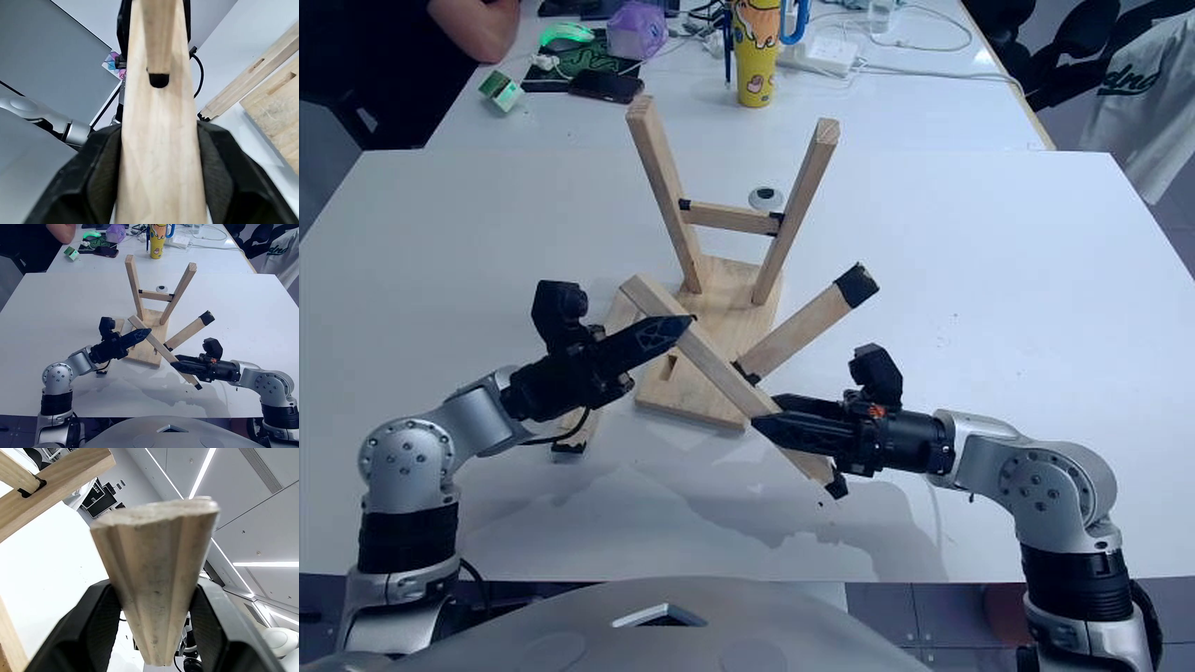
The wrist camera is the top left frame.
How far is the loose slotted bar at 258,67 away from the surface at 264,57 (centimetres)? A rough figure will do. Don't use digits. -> Two centimetres.
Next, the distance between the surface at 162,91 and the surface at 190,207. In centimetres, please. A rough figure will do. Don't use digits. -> Six centimetres.
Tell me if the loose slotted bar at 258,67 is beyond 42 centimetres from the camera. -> Nope.
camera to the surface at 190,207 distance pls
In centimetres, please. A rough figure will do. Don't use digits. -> Seven centimetres.
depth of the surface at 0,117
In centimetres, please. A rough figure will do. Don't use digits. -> Twenty-two centimetres.
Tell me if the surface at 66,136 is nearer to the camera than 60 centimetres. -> Yep.
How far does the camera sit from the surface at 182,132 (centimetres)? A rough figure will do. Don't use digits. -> Eight centimetres.
